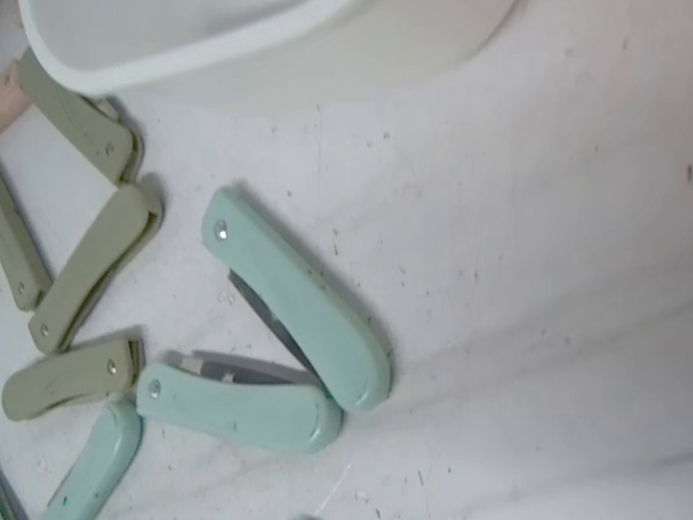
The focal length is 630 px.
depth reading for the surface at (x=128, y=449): 25.9 centimeters
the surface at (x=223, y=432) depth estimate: 22.3 centimeters
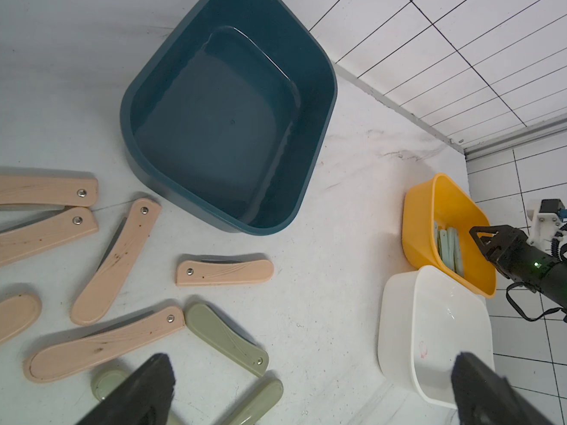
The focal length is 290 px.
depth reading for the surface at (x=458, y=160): 68.4 centimeters
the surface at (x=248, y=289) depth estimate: 31.0 centimeters
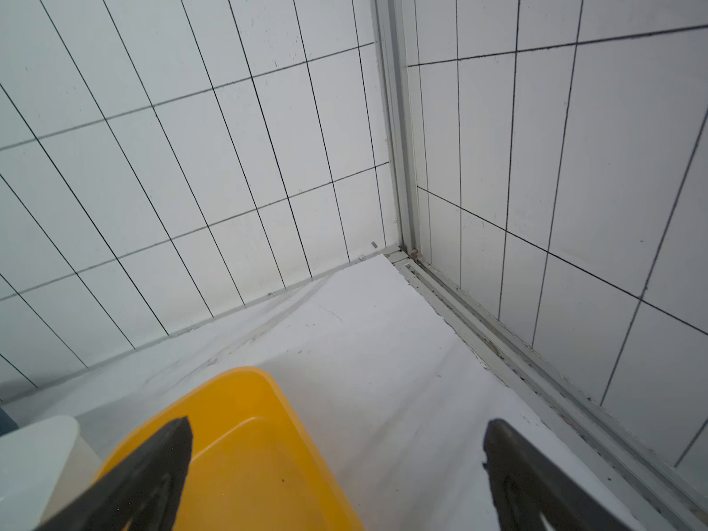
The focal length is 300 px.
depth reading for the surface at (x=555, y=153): 26.1 centimeters
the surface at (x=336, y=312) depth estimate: 43.3 centimeters
